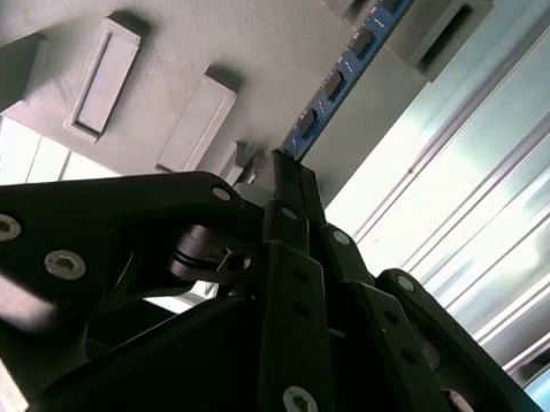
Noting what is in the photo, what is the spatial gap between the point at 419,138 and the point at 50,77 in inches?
7.17

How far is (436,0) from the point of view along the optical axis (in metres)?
0.184

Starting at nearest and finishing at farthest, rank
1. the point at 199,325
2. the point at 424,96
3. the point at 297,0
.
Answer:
the point at 199,325 < the point at 297,0 < the point at 424,96

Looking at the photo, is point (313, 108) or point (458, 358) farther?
point (313, 108)

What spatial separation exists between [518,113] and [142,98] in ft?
0.599

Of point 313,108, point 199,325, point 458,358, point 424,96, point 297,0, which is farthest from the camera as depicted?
point 424,96

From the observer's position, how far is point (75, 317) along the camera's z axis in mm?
68

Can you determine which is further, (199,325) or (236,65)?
(236,65)

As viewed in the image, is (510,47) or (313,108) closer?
(313,108)

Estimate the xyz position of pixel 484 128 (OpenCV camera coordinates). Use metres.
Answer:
(0.104, -0.039, 0.231)

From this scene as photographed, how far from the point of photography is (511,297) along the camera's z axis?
0.288 meters

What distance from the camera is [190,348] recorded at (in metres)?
0.073

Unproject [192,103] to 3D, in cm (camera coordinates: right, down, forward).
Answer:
(-3.8, -4.7, 21.0)

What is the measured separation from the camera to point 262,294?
8.5 centimetres

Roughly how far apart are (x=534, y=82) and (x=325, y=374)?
0.205 meters

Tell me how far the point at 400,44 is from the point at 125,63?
0.390ft

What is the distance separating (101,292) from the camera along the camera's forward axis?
0.071m

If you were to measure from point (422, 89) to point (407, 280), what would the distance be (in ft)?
0.408

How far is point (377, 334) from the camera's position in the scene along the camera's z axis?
87 mm

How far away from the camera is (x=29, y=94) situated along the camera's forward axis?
0.214 m

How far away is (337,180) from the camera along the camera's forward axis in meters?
0.240

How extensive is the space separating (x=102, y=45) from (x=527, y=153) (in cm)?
21.2

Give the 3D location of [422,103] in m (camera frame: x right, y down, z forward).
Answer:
(0.071, -0.050, 0.224)
